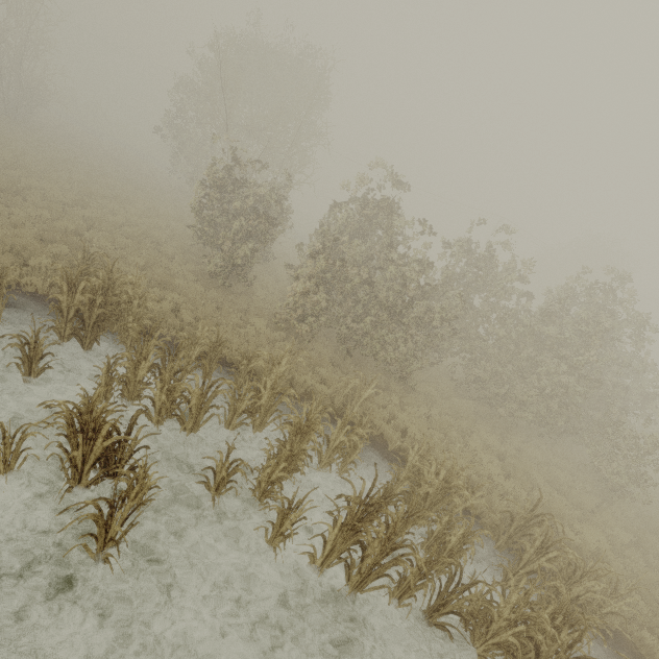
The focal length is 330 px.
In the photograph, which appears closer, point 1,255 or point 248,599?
point 248,599

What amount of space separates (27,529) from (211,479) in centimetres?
259

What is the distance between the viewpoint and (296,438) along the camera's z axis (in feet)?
20.9

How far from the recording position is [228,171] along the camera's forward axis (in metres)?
13.1

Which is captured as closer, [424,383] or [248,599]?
[248,599]

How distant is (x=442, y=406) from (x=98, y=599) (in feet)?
35.9

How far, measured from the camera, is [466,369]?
570 inches

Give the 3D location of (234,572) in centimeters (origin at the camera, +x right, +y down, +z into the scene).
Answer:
(-148, 378, 518)

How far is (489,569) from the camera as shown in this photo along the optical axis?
23.5ft

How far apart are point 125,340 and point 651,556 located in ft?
51.7

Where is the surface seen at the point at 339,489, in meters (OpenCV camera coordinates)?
(0.22, 3.54, 7.38)

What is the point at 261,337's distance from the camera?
10852 millimetres

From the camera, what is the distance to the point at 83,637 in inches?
155

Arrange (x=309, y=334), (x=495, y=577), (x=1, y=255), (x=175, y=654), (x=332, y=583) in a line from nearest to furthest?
(x=175, y=654) → (x=332, y=583) → (x=495, y=577) → (x=1, y=255) → (x=309, y=334)

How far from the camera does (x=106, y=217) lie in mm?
14742

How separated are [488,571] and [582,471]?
8373mm

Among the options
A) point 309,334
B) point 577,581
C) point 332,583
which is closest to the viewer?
point 332,583

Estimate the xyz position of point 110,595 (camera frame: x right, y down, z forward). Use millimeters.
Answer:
(-2868, 3481, 4350)

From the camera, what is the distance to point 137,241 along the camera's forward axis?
13.6 m

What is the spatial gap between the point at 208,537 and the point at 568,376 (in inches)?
508

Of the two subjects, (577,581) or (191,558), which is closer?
(191,558)

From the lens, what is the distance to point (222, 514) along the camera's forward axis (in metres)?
5.86
